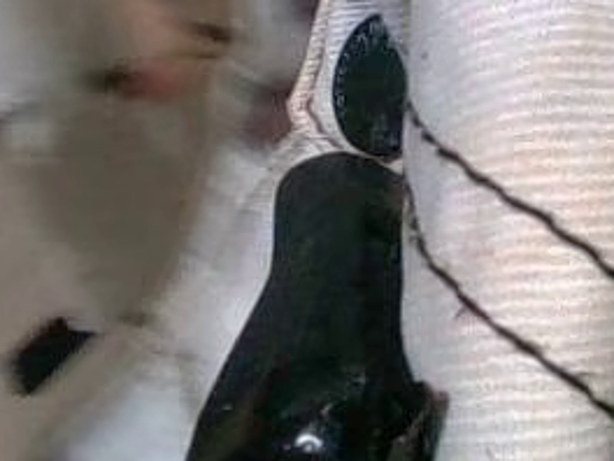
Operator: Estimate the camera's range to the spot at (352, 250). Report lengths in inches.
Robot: The depth is 2.7 inches.
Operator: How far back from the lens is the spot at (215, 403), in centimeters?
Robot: 6.8 centimeters.
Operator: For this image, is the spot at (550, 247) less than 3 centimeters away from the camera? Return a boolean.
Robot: false
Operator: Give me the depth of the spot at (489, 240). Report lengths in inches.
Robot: 2.2 inches, roughly.
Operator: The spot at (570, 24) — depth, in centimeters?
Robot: Its depth is about 5.5 centimeters.
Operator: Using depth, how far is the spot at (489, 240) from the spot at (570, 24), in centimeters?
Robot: It's about 1.4 centimeters.
